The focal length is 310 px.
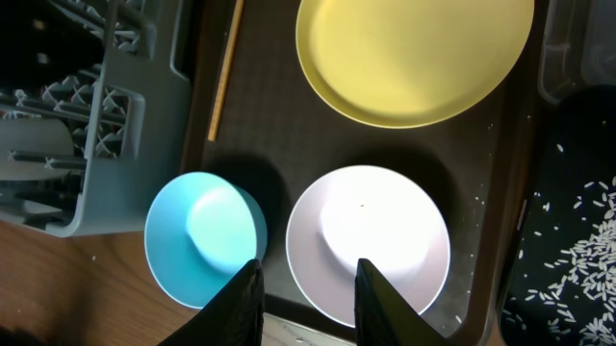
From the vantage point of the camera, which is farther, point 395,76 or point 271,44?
point 271,44

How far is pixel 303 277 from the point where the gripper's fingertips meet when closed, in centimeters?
16.6

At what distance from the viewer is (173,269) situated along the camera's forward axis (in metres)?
0.301

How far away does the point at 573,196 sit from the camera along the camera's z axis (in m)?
0.228

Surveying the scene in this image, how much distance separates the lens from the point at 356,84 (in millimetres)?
282

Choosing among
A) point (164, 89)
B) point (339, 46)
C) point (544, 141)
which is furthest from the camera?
point (164, 89)

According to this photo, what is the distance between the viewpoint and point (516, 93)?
242 mm

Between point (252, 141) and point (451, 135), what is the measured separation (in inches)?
7.20

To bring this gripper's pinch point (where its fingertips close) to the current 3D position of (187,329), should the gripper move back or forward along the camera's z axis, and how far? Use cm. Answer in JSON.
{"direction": "back", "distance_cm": 3.8}

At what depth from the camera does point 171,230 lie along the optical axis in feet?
1.026

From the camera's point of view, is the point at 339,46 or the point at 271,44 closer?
the point at 339,46

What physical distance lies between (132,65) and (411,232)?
283mm

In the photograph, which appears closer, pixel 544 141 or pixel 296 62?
pixel 544 141

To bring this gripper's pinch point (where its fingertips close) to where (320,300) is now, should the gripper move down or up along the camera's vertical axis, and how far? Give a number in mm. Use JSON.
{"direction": "down", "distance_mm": 67}

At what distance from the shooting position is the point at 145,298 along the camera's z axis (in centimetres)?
35.1

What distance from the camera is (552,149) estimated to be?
233mm

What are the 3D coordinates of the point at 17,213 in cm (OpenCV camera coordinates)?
(-26.4, 3.9, 28.4)

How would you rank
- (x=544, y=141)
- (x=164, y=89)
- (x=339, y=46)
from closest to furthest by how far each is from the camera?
(x=544, y=141) < (x=339, y=46) < (x=164, y=89)

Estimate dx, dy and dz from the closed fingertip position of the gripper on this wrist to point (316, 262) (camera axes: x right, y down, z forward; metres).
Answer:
(0.010, 0.044, 0.174)

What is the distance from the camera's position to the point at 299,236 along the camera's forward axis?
264mm

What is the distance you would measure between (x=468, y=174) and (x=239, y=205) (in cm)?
21.0

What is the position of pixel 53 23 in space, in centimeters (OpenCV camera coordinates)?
(-17.2, -10.1, 21.1)

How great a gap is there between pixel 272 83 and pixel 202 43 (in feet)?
0.322

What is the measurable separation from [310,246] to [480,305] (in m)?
0.141

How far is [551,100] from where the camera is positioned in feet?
0.762

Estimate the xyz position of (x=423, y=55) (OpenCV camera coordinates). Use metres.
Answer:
(0.100, -0.099, 0.265)

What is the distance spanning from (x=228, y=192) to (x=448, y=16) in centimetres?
25.4
